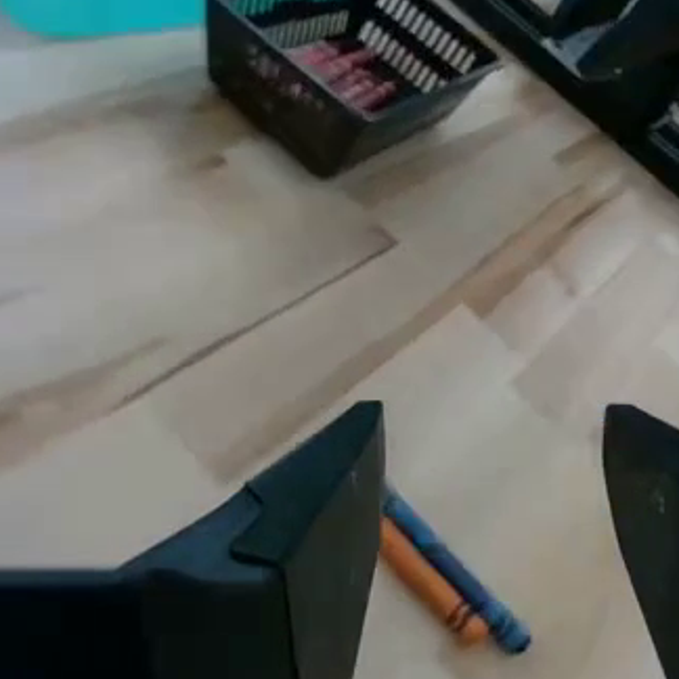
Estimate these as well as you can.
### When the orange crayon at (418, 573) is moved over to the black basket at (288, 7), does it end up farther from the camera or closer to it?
farther

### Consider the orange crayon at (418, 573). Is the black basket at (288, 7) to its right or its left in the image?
left

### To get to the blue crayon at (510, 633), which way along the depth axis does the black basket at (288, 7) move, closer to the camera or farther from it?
closer

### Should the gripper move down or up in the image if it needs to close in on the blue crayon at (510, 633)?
down

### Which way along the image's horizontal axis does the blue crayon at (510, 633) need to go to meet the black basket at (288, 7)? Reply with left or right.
left

